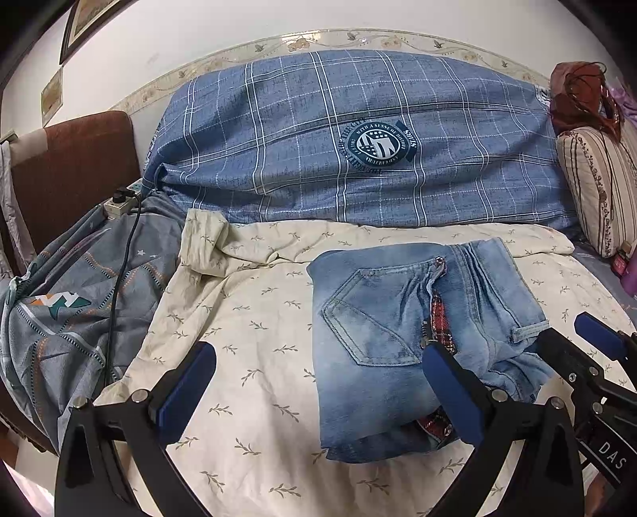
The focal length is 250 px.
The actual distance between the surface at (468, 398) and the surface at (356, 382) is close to 11.1 centimetres.
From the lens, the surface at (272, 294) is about 34.7 centimetres away.
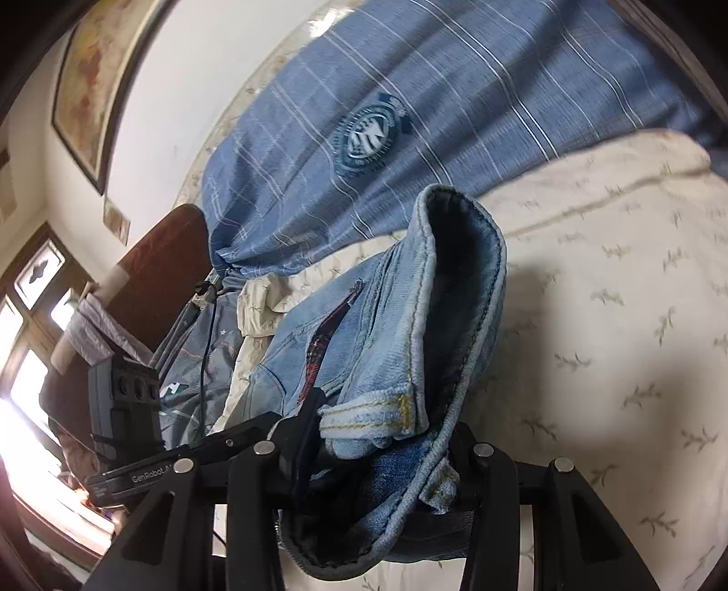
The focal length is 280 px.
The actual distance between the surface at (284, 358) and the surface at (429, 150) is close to 33.5 centimetres.
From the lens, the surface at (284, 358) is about 23.4 centimetres away.
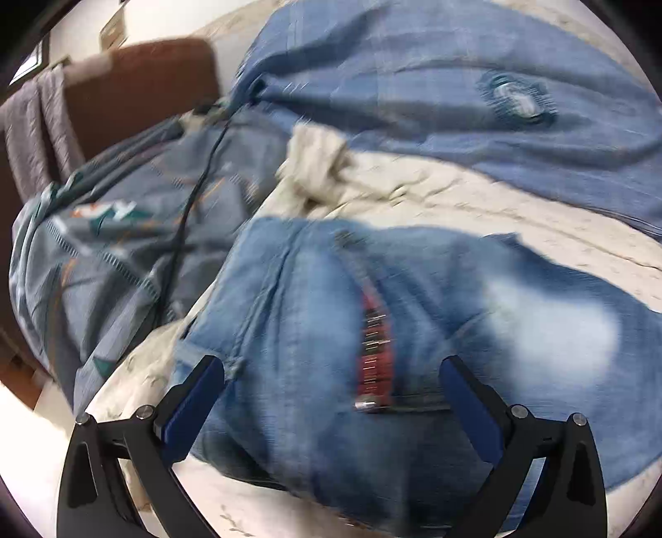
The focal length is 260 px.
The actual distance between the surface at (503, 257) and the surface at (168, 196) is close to 33.3 centimetres.
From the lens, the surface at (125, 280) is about 16.2 centimetres away.
